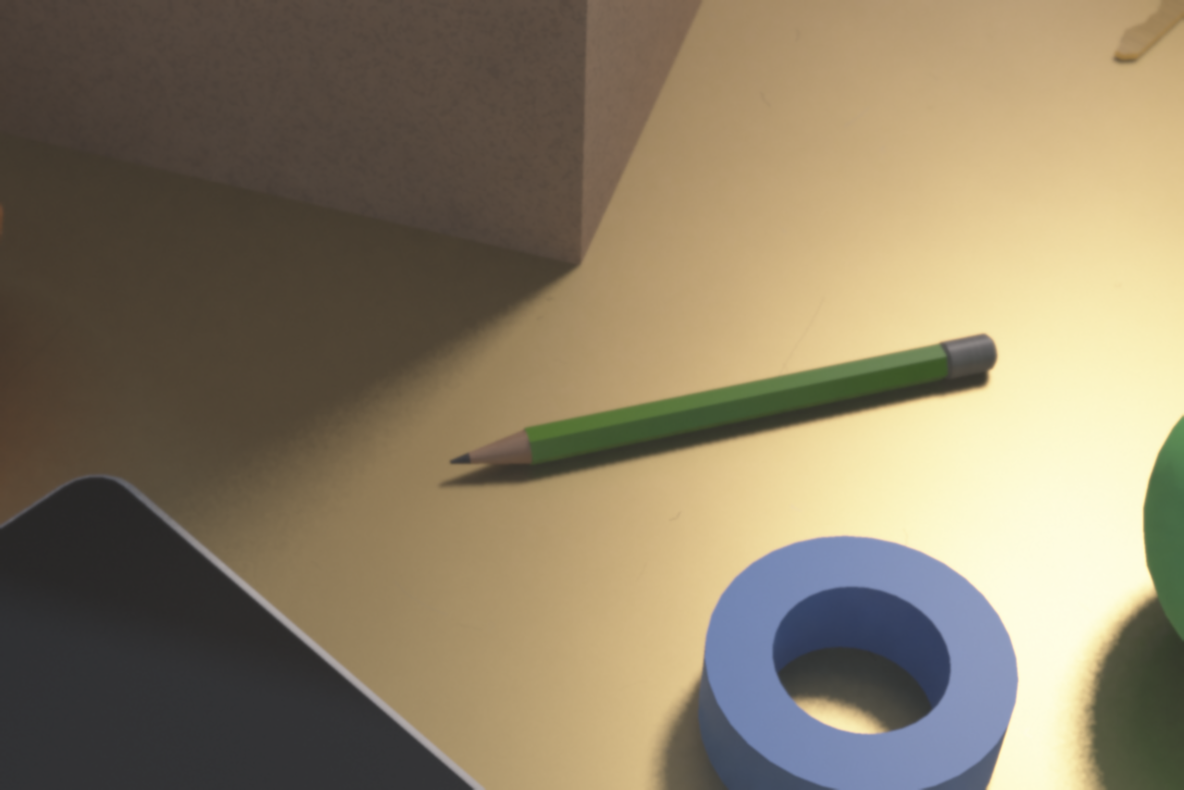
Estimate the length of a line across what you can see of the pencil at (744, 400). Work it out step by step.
Physical span ≈ 12.0 cm
Edge pixels: (449, 461), (997, 349)
Span in pixels = √((997 − 449)² + (461 − 349)²) = 559 px
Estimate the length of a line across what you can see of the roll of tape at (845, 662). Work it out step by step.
Physical span ≈ 5.6 cm
Edge pixels: (703, 662), (1017, 662)
Span in pixels = 1017 − 703 = 314 px
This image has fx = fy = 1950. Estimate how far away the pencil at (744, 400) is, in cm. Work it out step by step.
Distance = focal length × physical span / span in pixels = 1950 × 12.0 / 559 = 41.9 cm
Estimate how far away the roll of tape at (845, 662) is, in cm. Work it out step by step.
Distance = focal length × physical span / span in pixels = 1950 × 5.6 / 314 = 34.8 cm
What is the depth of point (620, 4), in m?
0.420
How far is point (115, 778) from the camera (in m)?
0.340
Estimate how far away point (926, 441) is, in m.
0.410
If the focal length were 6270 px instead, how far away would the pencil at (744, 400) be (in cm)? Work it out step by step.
Distance = focal length × physical span / span in pixels = 6270 × 12.0 / 559 = 134.6 cm
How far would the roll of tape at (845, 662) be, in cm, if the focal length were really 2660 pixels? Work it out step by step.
Distance = focal length × physical span / span in pixels = 2660 × 5.6 / 314 = 47.4 cm
